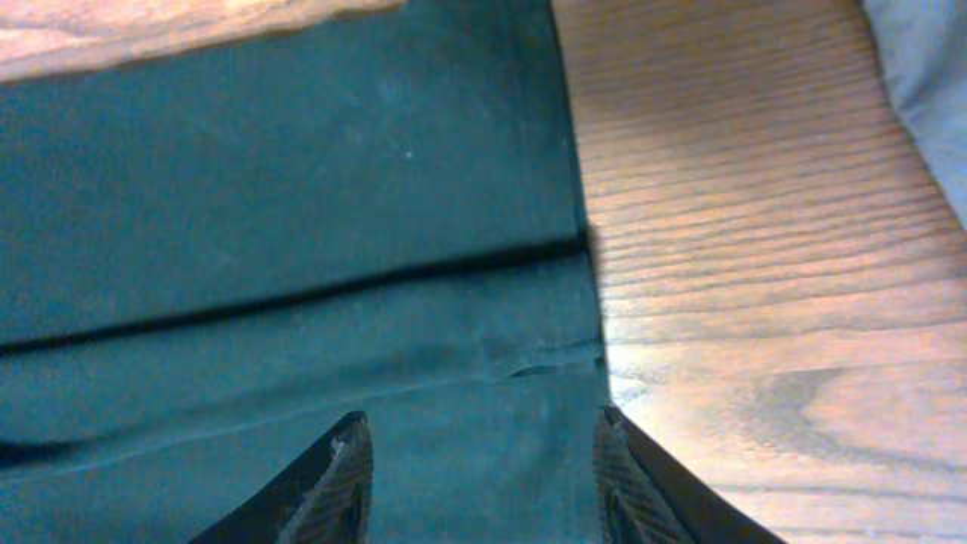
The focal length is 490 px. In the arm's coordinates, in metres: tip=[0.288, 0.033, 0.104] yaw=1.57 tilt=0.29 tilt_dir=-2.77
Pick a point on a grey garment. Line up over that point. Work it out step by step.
Grey garment: at (917, 27)
Where the gripper would land: (508, 311)
Offset right in the picture ≈ 0.139 m
Offset up in the picture ≈ 0.106 m
Picture right, in the arm's axes = (cos(yaw), sin(yaw)) = (cos(1.57), sin(1.57)) = (0.001, 1.000)
Picture up, in the arm's axes = (-sin(yaw), cos(yaw)) = (-1.000, 0.001)
Move = offset right × picture right + offset up × picture up = 0.139 × (0.001, 1.000) + 0.106 × (-1.000, 0.001) = (-0.106, 0.139) m
New position = tip + move = (0.288, 0.033) + (-0.106, 0.139) = (0.182, 0.172) m
Length of the move = √((-0.106)² + 0.139²) = 0.175 m
Lined up to begin with (within 0.02 m)? 0.175 ≥ 0.02, so no
